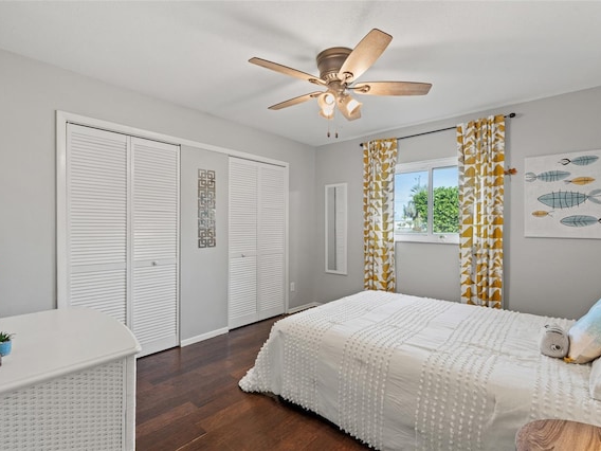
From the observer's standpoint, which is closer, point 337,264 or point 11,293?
point 11,293

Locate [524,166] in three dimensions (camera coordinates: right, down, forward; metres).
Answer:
(2.26, -0.59, 3.03)

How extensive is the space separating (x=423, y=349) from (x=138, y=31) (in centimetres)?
271

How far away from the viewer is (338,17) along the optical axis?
6.01ft

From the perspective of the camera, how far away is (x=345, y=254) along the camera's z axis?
4521 mm

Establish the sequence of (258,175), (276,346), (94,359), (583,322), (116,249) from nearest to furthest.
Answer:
(94,359), (583,322), (276,346), (116,249), (258,175)

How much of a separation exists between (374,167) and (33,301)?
3764mm

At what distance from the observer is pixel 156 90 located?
9.67ft

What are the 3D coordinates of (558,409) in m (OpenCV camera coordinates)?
(1.11, 0.79, 1.29)

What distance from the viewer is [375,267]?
405 centimetres

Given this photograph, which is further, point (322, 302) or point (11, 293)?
point (322, 302)

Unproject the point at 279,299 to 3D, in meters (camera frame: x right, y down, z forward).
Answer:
(-0.29, 1.06, 4.41)

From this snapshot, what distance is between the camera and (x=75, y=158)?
2.66 metres

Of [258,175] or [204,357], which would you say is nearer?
[204,357]

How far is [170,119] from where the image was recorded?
10.6ft

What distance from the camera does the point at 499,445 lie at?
1.37 metres

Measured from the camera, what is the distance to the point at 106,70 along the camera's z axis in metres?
2.58

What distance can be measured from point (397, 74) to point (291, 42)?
975 millimetres

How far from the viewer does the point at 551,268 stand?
291 cm

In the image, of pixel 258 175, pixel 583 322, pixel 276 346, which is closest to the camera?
pixel 583 322

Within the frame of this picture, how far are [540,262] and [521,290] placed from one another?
0.34 metres

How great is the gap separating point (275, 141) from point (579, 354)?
3.79 meters

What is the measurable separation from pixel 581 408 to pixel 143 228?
11.1 ft
